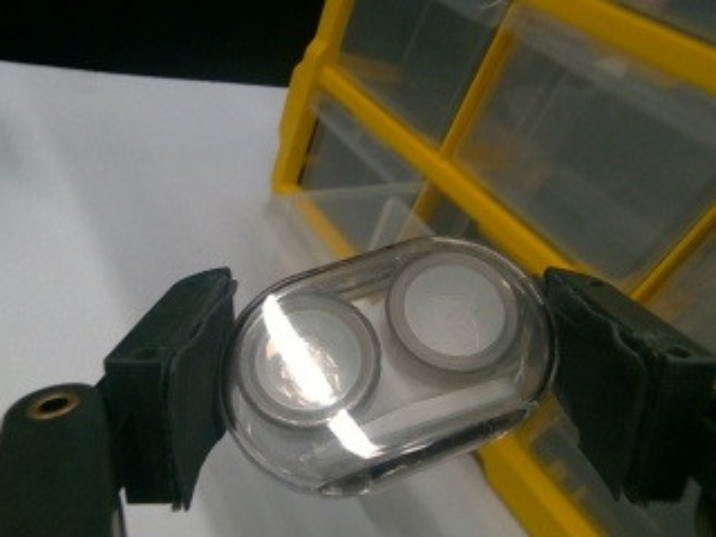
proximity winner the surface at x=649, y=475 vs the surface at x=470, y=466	surface at x=649, y=475
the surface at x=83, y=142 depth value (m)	0.38
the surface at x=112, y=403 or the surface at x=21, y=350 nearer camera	surface at x=112, y=403
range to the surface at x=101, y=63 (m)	0.50
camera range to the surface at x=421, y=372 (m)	0.08
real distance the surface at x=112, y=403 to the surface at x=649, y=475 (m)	0.08
